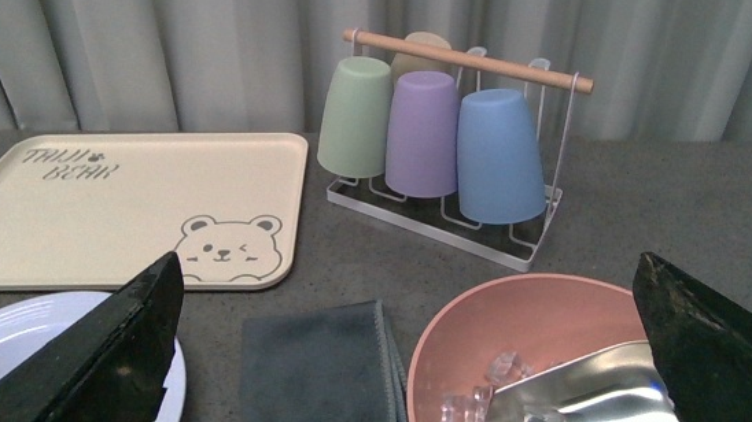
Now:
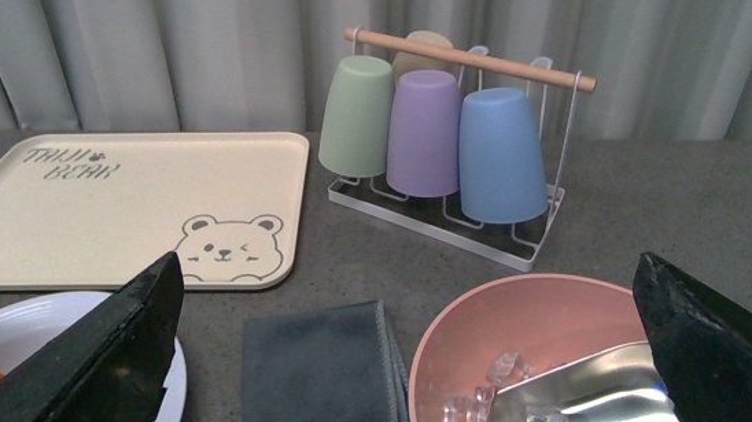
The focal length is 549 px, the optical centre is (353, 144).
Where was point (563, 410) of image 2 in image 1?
[560, 409]
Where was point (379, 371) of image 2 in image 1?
[377, 371]
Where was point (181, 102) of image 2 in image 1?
[180, 102]
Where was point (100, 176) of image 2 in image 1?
[99, 176]
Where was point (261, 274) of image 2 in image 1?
[260, 274]
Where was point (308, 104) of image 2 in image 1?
[307, 105]
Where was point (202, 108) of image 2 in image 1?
[201, 109]
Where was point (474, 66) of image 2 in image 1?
[472, 67]
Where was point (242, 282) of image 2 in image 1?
[241, 283]
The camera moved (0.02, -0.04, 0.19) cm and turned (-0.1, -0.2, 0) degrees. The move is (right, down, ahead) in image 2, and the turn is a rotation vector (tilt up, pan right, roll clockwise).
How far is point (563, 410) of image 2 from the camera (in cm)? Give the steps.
Same point in image 1: (560, 409)
Lens distortion: small
With the camera's turn undone = (560, 409) rotated by (0.1, 0.2, 0) degrees = (562, 408)
Parallax in y = 408 − 410 = -2 px, too small to triangulate
Depth ≈ 32.7 cm
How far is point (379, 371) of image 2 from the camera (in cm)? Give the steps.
Same point in image 1: (377, 371)
Lens distortion: small
With the camera's turn undone = (377, 371) rotated by (0.1, 0.2, 0) degrees = (379, 370)
Parallax in y = 370 − 371 = -1 px, too small to triangulate
Depth ≈ 41.0 cm
